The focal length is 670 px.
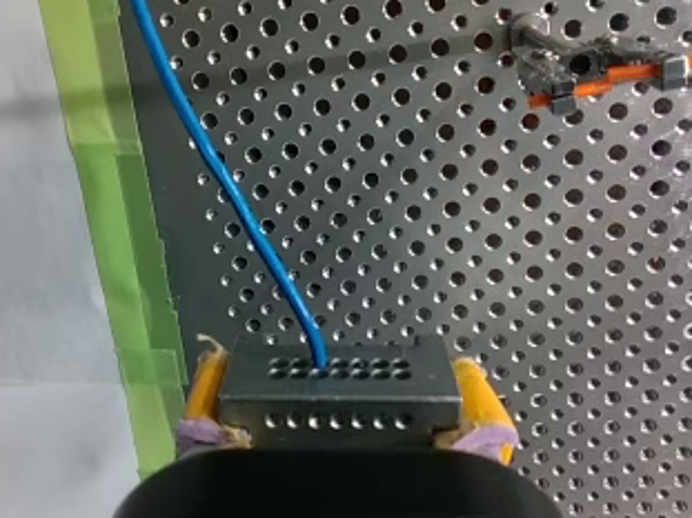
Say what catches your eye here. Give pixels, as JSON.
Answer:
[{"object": "orange clip", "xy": [592, 65]}, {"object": "blue cable", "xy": [225, 183]}, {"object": "dark connector", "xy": [337, 383]}]

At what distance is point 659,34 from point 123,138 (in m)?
0.267

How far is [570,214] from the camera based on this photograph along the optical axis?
1.129 ft

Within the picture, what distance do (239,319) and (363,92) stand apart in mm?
149

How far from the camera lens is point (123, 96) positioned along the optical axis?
0.349 metres

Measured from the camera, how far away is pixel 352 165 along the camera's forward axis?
35.2 centimetres

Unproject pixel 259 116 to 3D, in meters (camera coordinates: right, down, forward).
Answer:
(-0.044, -0.073, 0.344)

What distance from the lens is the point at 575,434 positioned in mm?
394

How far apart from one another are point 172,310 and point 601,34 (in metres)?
0.269

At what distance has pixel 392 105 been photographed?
335 mm

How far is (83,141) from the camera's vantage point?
14.21 inches

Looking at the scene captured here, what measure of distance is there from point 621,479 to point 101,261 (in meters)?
0.333

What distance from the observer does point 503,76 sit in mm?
323

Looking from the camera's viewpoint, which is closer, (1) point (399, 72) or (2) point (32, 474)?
(1) point (399, 72)

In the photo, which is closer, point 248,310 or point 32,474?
point 248,310

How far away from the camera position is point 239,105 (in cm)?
34.4

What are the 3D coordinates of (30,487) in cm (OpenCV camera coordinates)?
(-22.5, 16.3, 47.0)
